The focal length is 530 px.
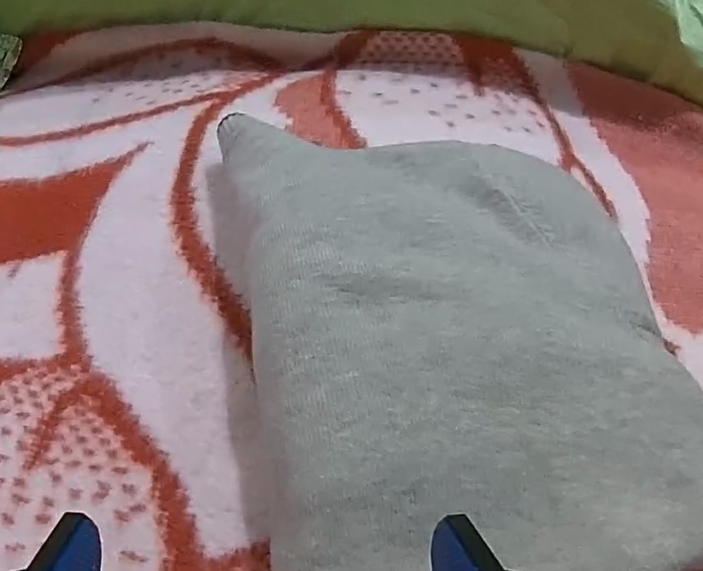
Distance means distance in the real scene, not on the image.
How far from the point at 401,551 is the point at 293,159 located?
20.3 centimetres

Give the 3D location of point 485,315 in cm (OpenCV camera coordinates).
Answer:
(5.7, 1.1, 22.1)

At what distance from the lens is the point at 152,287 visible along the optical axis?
29.0 cm

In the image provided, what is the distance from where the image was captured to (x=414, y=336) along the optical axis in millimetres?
208

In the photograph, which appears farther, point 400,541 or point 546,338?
point 546,338

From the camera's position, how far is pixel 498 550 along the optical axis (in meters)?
0.158

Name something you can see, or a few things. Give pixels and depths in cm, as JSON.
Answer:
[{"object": "grey knitted garment", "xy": [454, 370], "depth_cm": 20.0}]

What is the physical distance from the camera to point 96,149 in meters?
0.365

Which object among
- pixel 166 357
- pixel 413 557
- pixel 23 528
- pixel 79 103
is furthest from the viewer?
pixel 79 103

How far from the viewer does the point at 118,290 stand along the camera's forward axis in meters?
0.287

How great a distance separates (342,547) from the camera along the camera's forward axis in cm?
15.4

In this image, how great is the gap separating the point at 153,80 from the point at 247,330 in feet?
0.987

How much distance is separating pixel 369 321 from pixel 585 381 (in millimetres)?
98

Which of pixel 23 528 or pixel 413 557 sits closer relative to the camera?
pixel 413 557

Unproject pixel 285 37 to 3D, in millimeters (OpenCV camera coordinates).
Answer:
(-51, -230, 448)

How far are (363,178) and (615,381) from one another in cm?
15.6

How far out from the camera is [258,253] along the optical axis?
0.782 ft

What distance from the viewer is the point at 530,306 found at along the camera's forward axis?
0.757 feet
